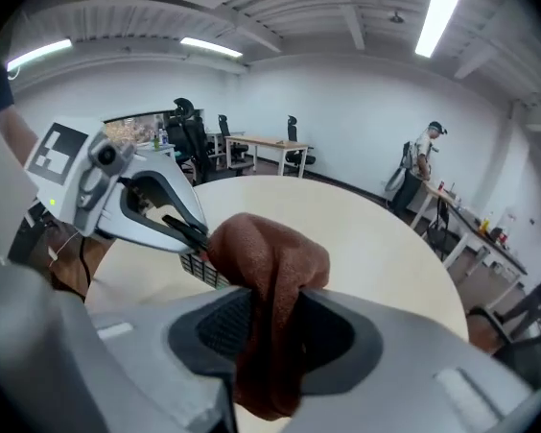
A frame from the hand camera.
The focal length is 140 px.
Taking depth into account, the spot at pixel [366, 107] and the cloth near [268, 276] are 322 centimetres apart.
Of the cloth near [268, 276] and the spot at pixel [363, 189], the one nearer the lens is the cloth near [268, 276].
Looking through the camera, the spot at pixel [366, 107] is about 191 centimetres away.
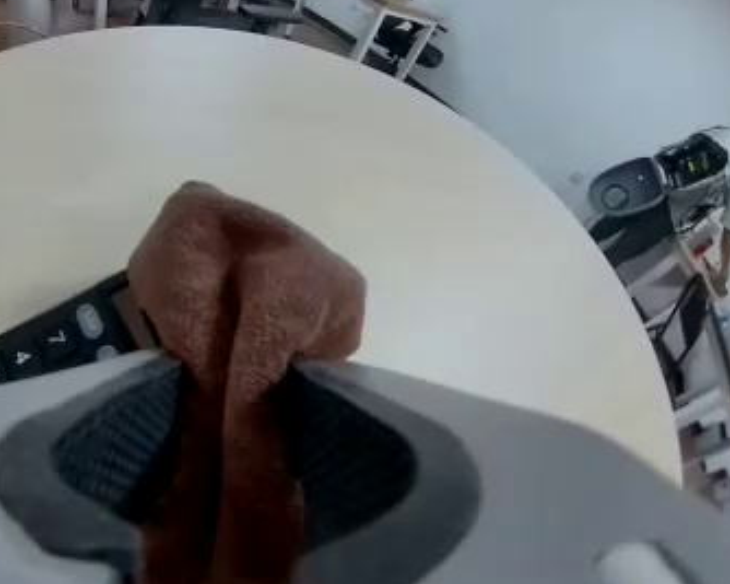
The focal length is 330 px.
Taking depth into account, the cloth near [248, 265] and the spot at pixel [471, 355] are 23 centimetres apart.
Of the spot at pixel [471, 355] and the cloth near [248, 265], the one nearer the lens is the cloth near [248, 265].
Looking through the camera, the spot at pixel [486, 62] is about 238 centimetres away.
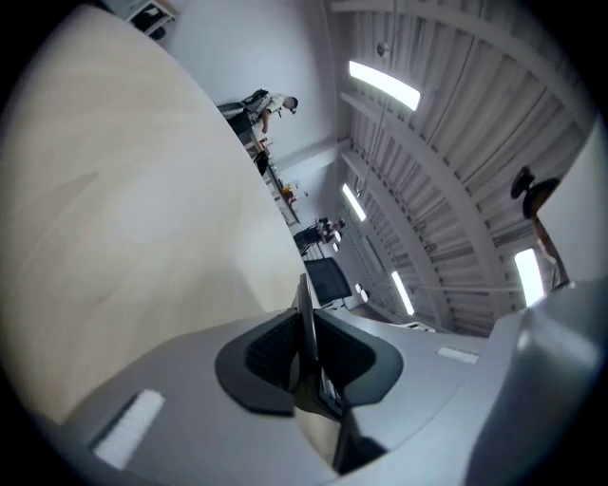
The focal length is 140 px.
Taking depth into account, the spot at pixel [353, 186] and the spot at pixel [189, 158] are 518 centimetres apart.
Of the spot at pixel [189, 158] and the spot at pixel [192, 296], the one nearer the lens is the spot at pixel [192, 296].
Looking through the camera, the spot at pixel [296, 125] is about 269 centimetres away.
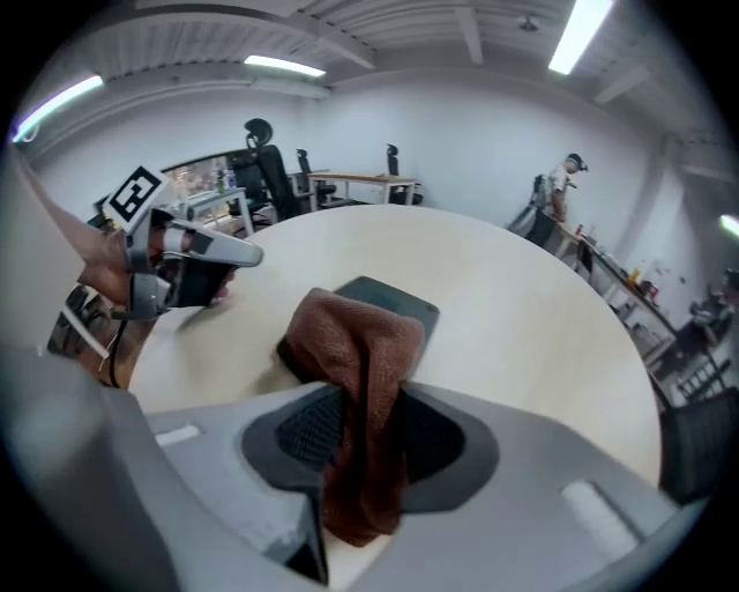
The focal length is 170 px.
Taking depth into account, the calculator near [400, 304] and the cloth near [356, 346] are 12 centimetres apart.
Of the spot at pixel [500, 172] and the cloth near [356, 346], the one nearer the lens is the cloth near [356, 346].
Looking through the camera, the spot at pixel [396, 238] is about 36 centimetres away.
